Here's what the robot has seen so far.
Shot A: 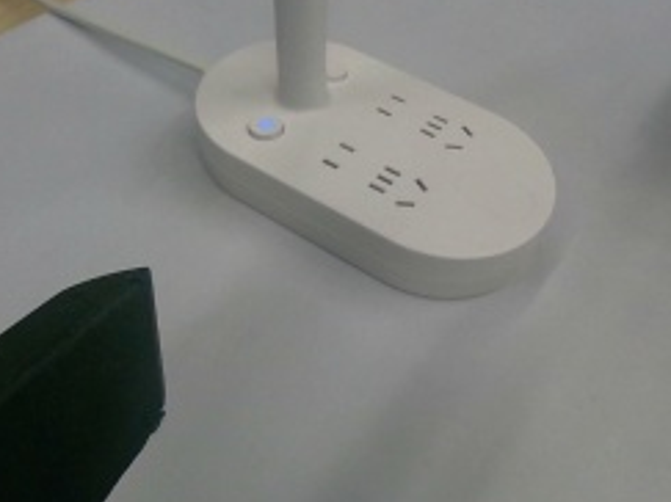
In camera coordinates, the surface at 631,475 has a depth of 212 mm.
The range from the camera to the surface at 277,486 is 211 mm.
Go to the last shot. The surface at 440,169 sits 262 mm from the camera.
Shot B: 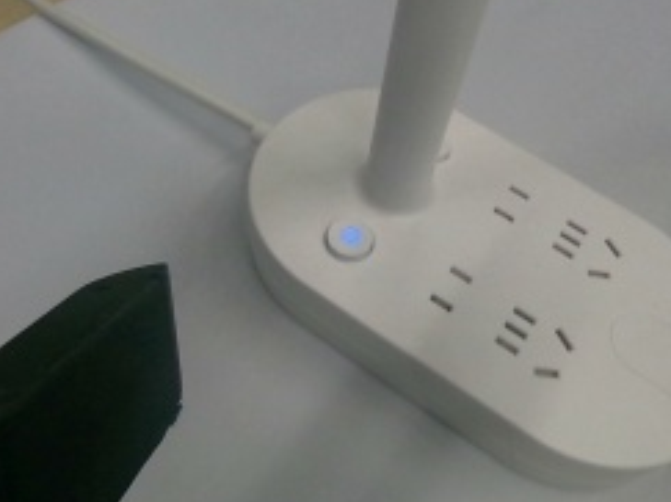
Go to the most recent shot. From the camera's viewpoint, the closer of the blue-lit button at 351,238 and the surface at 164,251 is the blue-lit button at 351,238.
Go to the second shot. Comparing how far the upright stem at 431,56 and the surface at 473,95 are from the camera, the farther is the surface at 473,95.
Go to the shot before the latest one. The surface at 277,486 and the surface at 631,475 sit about 129 mm from each other.
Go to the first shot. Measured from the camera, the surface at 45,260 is 268 mm away.
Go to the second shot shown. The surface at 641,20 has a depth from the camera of 327 mm.
